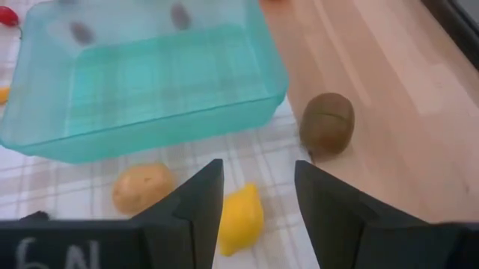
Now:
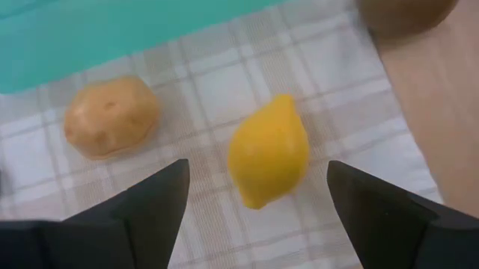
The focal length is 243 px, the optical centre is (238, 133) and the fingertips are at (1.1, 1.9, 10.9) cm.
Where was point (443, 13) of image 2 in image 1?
[344, 145]
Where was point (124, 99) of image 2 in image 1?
[156, 176]
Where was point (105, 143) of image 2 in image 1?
[138, 202]
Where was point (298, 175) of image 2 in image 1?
[256, 235]
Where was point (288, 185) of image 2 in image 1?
[247, 239]
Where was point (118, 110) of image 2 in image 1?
[151, 183]
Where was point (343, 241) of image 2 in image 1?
out of view
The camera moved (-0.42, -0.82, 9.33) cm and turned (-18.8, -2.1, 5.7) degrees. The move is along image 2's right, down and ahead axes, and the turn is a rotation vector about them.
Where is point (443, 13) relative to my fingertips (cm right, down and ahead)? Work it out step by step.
In image 1: (344, 145)
Lens distortion: small
Corrected for the turn = (344, 145) rotated by (18.8, 2.1, -5.7) degrees = (357, 51)
Shift in x = 357 - 443 = -86 px
Pixels from centre = 357 - 238 = 119 px
Depth = (focal length × move right - pixels from centre × move ahead) / shift = (243 × (-0.42) - 119 × 9.33) / (-86) = (-102.06 - 1110.27) / (-86) = -1212.33 / (-86) = 14.1 cm
Right of the camera ≈ 12.1 cm
Down from the camera ≈ -7.0 cm
Offset = (right, down, depth) - fingertips = (12.1, -7.0, 14.1) - (1.1, 1.9, 10.9) = (11.0, -8.9, 3.2) cm
Between the fingers? no
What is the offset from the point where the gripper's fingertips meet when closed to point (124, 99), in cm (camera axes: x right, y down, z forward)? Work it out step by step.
In image 1: (156, 176)
Lens distortion: small
Corrected for the turn = (156, 176) rotated by (18.8, 2.1, -5.7) degrees = (167, 103)
Shift in x = 167 - 124 = 43 px
Pixels from centre = 167 - 238 = -71 px
Depth = (focal length × move right - pixels from centre × move ahead) / shift = (243 × (-0.42) - (-71) × 9.33) / 43 = (-102.06 - (-662.43)) / 43 = 560.37 / 43 = 13.0 cm
Right of the camera = (x - centre x) × depth / focal length = (124 - 238) × 13.0 / 243 = -6.1 cm
Down from the camera = (y - centre y) × depth / focal length = (99 - 133) × 13.0 / 243 = -1.8 cm
Offset = (right, down, depth) - fingertips = (-6.1, -1.8, 13.0) - (1.1, 1.9, 10.9) = (-7.2, -3.7, 2.1) cm
Between the fingers? no
